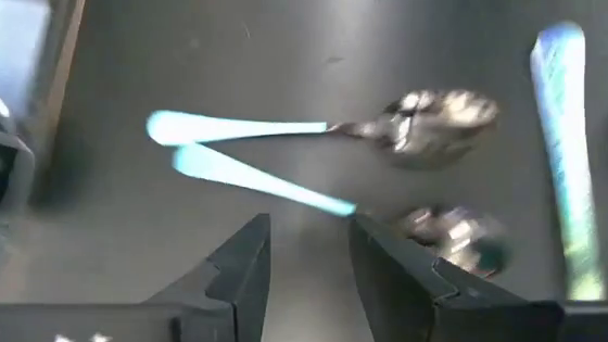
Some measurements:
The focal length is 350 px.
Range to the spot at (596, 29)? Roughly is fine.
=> 18 cm
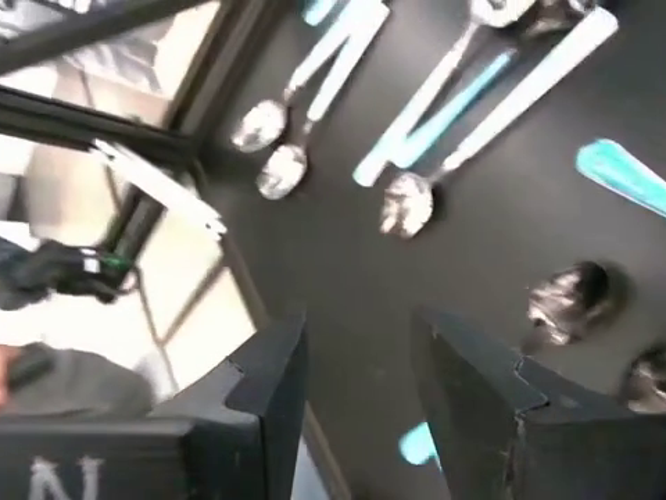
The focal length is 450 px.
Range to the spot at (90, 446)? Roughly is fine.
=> 3 cm
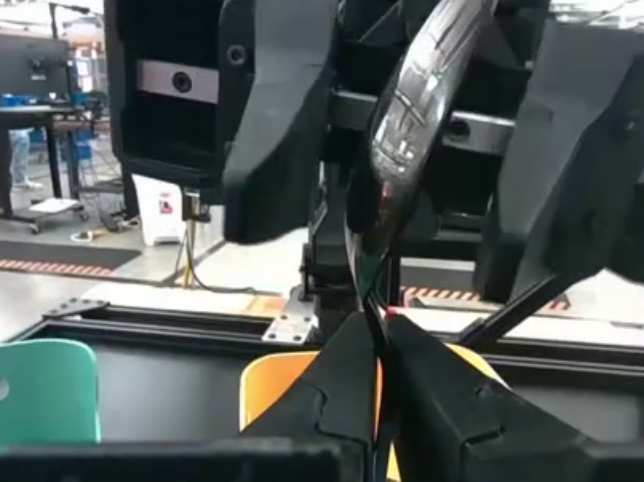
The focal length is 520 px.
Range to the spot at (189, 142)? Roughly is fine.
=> 16 cm
